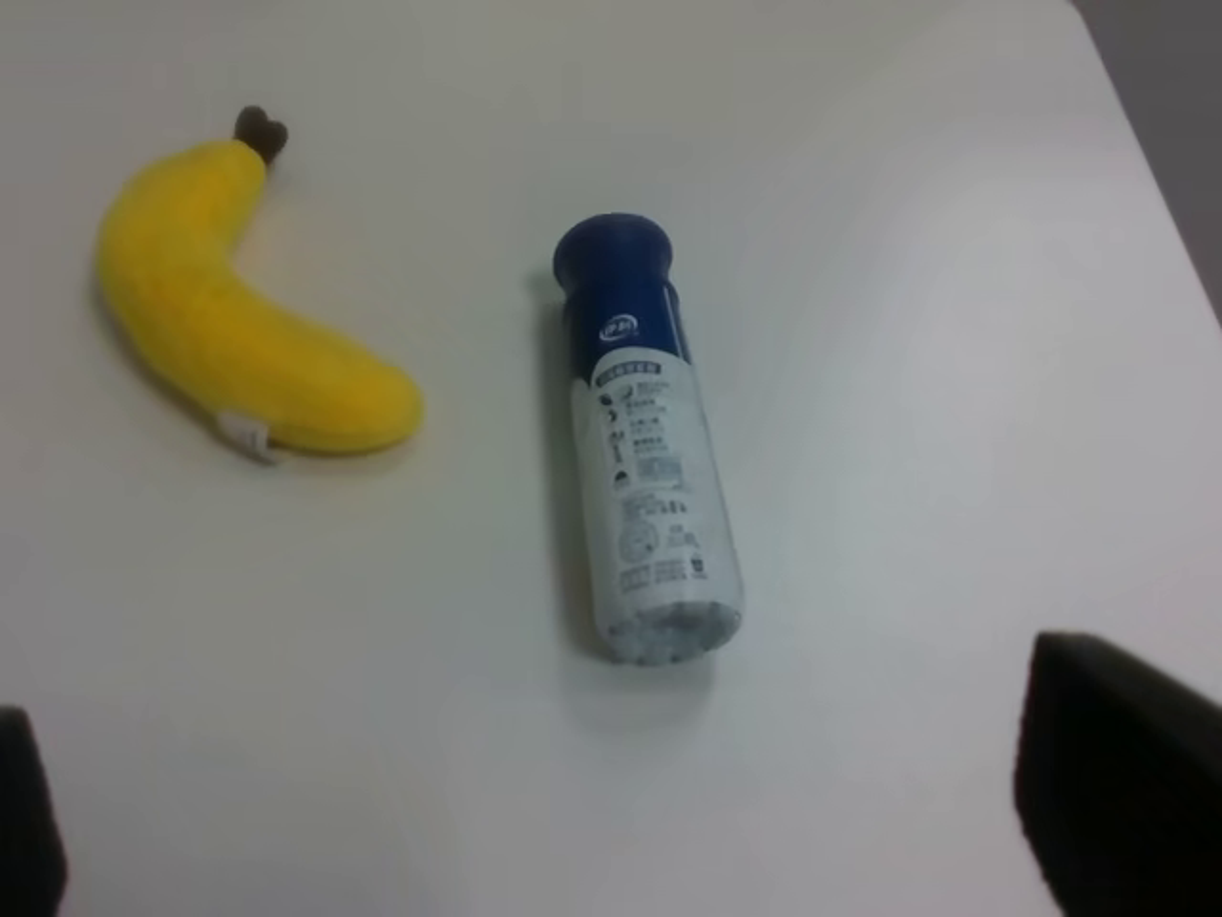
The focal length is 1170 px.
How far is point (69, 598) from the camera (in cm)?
39.1
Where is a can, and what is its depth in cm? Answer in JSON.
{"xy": [644, 451], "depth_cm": 38.3}
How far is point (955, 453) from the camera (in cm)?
45.3
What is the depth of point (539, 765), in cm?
37.1
